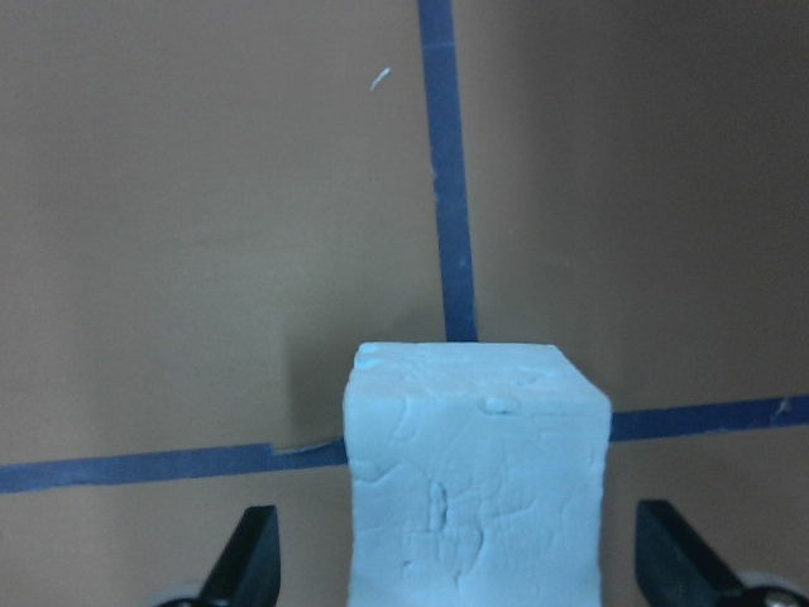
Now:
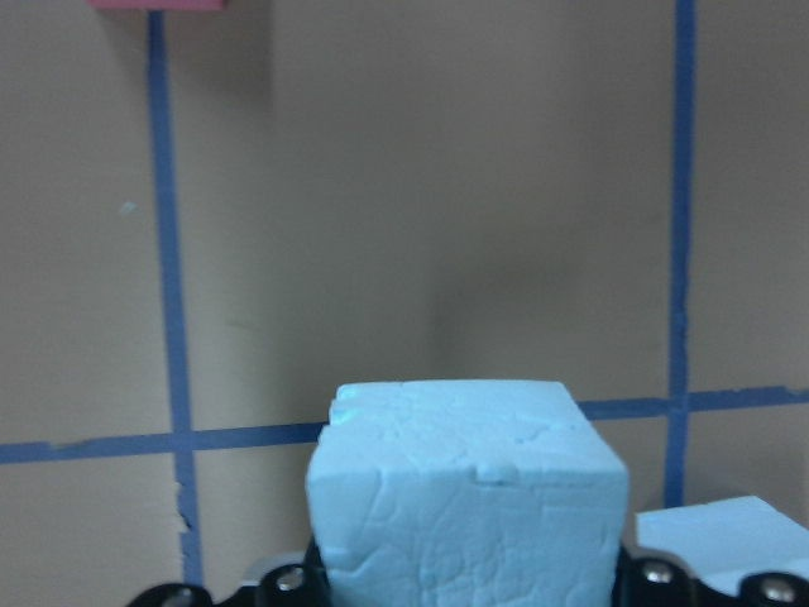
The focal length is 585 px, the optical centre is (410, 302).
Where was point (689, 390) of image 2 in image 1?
out of view
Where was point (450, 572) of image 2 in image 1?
moved
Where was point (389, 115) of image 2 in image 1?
out of view
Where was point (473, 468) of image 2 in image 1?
moved
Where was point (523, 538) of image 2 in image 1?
moved
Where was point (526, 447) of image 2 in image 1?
moved
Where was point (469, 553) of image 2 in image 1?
moved
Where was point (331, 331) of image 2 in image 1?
[749, 295]
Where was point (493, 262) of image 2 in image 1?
out of view
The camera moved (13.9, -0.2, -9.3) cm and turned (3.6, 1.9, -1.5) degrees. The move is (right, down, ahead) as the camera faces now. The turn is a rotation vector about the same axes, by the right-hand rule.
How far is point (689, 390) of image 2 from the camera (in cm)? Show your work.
In image 1: out of view, so can't triangulate
Estimated depth ≈ 28.8 cm
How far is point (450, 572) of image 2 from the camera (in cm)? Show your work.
In image 1: it moved, so can't triangulate
Estimated depth ≈ 11.9 cm
